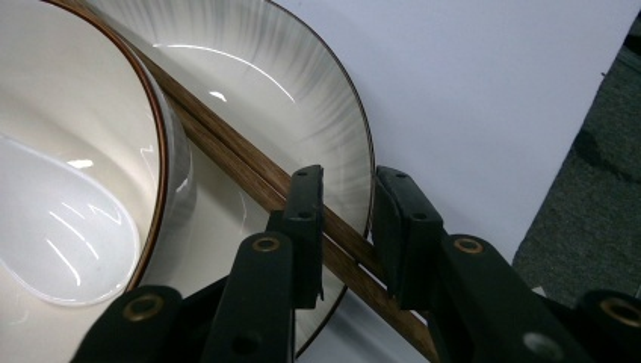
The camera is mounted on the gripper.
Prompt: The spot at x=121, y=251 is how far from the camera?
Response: 12.1 centimeters

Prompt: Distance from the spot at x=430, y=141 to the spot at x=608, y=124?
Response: 97.8 centimeters

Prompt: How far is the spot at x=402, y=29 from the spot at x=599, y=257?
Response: 89.8 centimeters

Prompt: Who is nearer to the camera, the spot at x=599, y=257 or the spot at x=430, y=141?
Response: The spot at x=430, y=141

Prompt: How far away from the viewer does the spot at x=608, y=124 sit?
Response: 84.2 centimeters

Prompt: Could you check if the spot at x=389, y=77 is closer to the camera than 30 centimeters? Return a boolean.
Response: True

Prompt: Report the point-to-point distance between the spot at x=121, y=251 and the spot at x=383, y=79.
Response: 14.0 centimeters

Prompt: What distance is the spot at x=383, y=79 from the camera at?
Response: 16.9 centimeters

